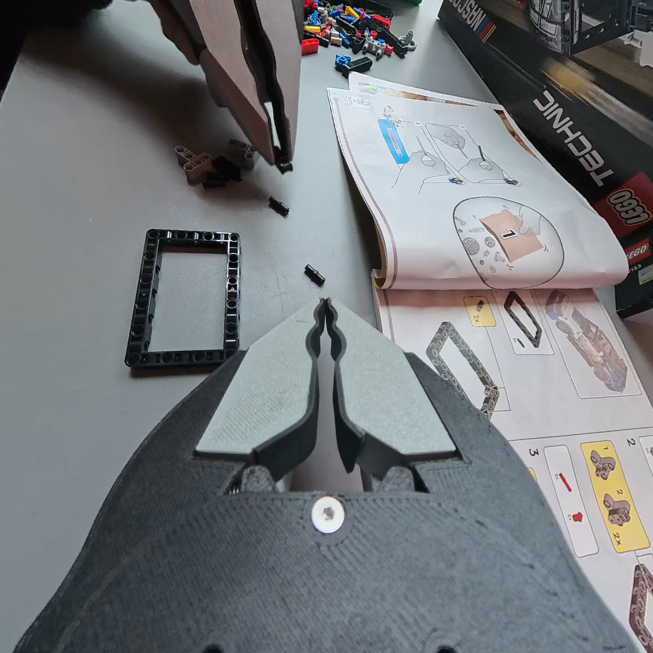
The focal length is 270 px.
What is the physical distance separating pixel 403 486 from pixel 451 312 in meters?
0.159

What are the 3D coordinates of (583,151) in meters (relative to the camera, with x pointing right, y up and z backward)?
(0.243, 0.165, -0.259)

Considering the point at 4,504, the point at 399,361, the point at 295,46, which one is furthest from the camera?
the point at 295,46

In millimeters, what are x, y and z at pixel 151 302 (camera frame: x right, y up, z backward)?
(-101, 14, -159)

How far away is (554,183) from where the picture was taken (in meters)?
0.231

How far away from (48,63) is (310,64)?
22.0cm

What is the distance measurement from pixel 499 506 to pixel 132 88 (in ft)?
1.128

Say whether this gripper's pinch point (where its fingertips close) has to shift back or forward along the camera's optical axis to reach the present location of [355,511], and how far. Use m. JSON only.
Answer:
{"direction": "back", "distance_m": 0.102}

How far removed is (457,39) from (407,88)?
0.146 m

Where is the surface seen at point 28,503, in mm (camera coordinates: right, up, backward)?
(-132, -78, -121)

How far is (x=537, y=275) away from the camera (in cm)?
18.9

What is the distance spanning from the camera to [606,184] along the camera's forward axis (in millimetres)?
248

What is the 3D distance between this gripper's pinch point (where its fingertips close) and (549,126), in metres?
0.323

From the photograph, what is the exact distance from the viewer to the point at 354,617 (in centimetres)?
3.9

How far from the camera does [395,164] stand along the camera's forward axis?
229 mm

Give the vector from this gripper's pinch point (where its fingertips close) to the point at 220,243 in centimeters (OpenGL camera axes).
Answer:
(-6.9, 4.0, -2.6)

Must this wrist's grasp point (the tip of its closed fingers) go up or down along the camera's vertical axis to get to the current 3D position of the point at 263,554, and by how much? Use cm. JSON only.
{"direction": "down", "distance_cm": 5.1}

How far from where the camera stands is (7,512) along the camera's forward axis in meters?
0.119

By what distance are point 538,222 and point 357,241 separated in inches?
5.14

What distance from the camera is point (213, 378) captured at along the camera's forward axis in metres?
0.084

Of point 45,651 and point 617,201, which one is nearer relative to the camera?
point 45,651

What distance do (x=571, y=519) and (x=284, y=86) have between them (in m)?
0.310

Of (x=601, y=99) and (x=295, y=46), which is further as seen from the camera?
(x=601, y=99)

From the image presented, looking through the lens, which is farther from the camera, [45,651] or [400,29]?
[400,29]

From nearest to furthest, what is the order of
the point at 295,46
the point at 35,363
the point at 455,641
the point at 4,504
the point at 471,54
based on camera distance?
the point at 455,641 → the point at 4,504 → the point at 35,363 → the point at 295,46 → the point at 471,54

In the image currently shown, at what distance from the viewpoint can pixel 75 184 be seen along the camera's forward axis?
0.182m

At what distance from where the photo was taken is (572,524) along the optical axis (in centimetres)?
15.5
